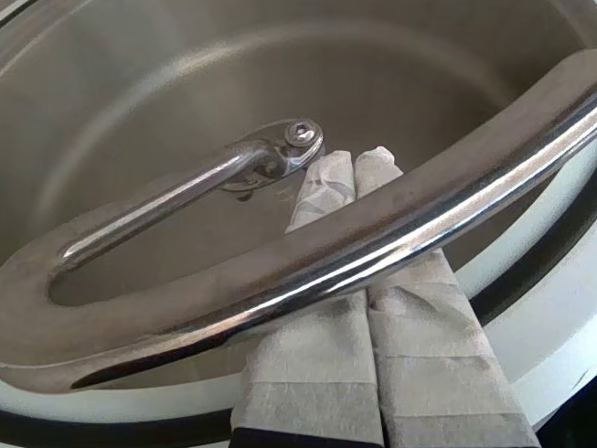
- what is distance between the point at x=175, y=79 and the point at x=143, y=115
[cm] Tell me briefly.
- I get 3.2 cm.
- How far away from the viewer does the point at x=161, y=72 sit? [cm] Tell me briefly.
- I'd estimate 38.2 cm.
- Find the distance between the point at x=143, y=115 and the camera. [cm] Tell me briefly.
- 37.4 cm.
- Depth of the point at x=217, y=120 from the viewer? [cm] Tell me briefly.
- About 37.9 cm from the camera.
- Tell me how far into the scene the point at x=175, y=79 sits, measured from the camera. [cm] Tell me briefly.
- The point at x=175, y=79 sits about 38.4 cm away.
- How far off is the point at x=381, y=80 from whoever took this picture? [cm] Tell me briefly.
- 35.4 cm, roughly.
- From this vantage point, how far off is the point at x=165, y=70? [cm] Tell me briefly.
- Around 38.2 cm.
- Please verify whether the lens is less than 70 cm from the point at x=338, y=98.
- Yes
